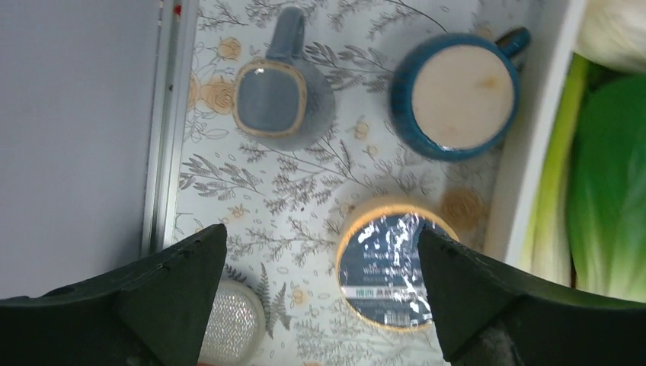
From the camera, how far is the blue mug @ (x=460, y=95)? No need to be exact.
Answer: Roughly 20 cm.
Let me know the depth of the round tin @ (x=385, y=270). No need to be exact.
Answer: Roughly 25 cm.
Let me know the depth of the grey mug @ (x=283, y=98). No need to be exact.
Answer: Roughly 18 cm.
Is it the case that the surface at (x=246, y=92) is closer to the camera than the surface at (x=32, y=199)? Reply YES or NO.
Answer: YES.
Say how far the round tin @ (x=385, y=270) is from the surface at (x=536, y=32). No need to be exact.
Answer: Roughly 20 cm.
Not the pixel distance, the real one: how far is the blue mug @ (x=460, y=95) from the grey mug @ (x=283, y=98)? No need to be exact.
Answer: Roughly 11 cm.
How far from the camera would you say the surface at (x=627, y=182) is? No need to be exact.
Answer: Roughly 19 cm.
